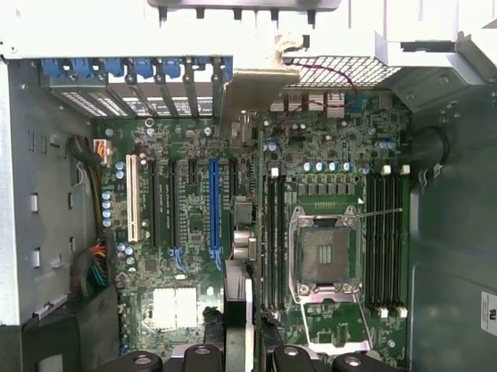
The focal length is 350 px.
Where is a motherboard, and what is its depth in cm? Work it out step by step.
Location: (300, 199)
Edge pixels: (105, 229), (407, 229)
Size in pixels = 407 - 105 = 302 px
Actual size: about 31.6 cm
Depth = focal length * actual size / size in pixels = 350 * 31.6 / 302 = 36.6 cm
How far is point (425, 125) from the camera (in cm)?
33.7
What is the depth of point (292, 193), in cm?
36.6
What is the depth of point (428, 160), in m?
0.34
